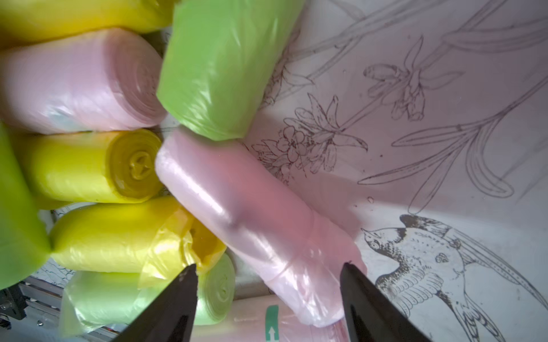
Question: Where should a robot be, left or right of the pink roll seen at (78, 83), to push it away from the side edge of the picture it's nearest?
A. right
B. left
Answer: B

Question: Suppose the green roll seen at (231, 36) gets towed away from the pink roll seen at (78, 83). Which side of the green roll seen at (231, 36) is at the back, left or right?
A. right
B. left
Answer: B

